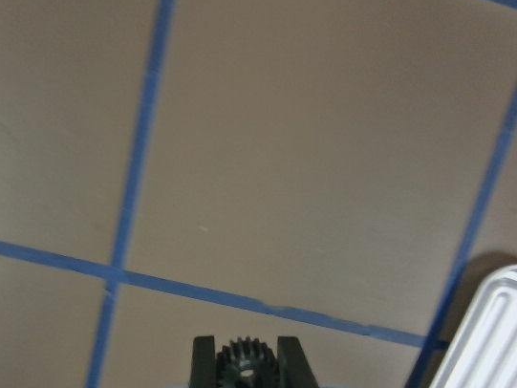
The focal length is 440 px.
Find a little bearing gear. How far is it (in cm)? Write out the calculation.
Location: (246, 374)
Endpoints: (216, 372), (277, 372)
Span in pixels = 277 − 216 = 61 px
Real span ≈ 1.8 cm
Distance = focal length × real span / span in pixels = 440 × 1.8 / 61 = 13.0 cm
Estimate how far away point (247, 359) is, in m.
0.14
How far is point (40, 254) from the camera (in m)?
0.30
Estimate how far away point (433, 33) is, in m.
0.28
